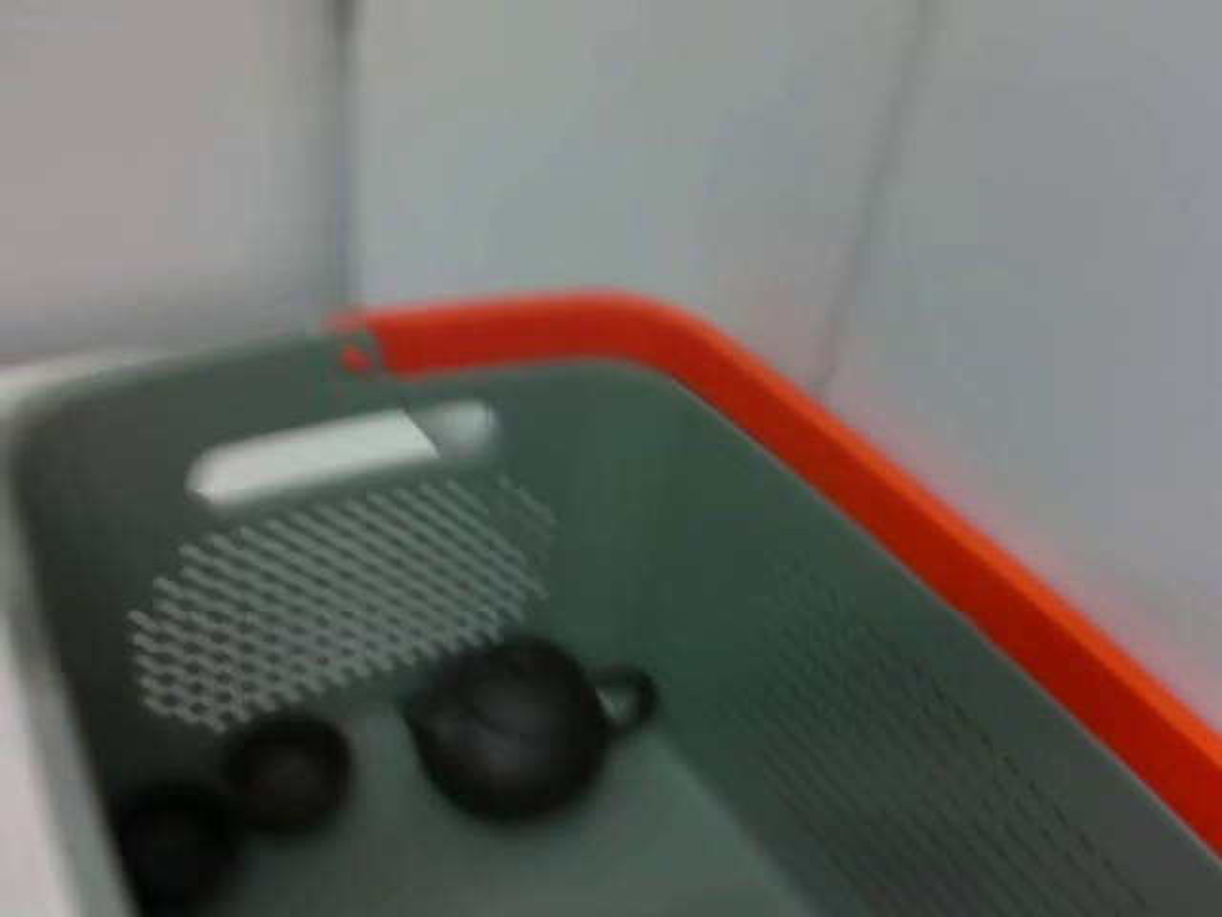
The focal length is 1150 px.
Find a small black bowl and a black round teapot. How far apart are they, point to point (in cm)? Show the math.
Small black bowl: at (291, 763), depth ≈ 45.9 cm
Black round teapot: at (516, 726), depth ≈ 45.3 cm
Difference across the image ≈ 9.0 cm
Depth difference = 45.9 - 45.3 = 0.6 cm
Distance = sqrt(difference across the image^2 + depth difference^2) = sqrt(9.0^2 + 0.6^2) = 9.0 cm
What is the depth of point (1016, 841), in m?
0.37
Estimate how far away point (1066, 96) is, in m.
0.31
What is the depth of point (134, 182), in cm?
64.7
